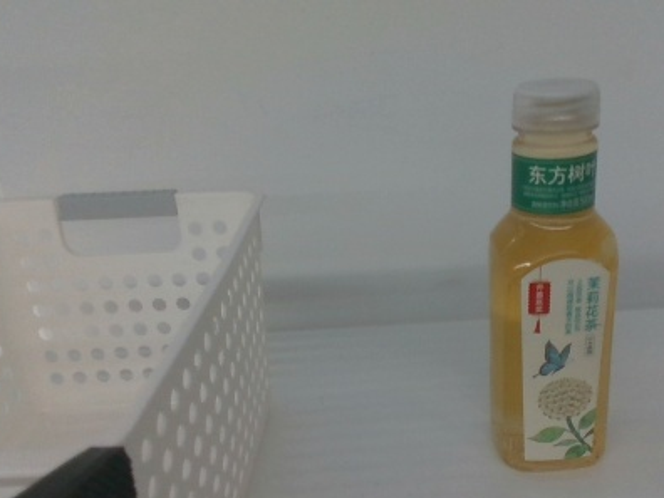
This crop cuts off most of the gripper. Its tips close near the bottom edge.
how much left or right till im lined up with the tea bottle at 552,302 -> 68 millimetres to the right
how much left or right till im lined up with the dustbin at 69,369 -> 219 millimetres to the left
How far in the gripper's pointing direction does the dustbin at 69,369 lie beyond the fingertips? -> 344 millimetres
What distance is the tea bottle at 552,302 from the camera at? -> 370 millimetres
